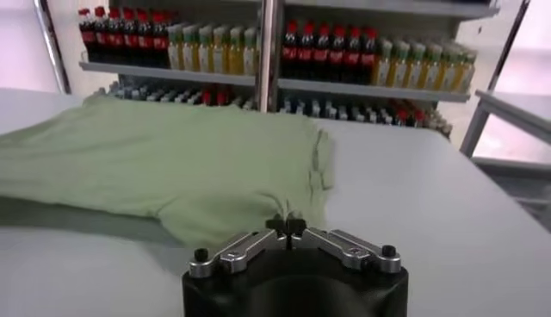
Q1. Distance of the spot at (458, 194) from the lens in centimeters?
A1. 43.9cm.

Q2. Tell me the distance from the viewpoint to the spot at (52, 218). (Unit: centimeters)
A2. 33.2cm.

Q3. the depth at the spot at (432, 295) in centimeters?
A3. 27.7cm.

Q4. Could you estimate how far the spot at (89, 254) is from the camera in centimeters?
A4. 28.9cm.

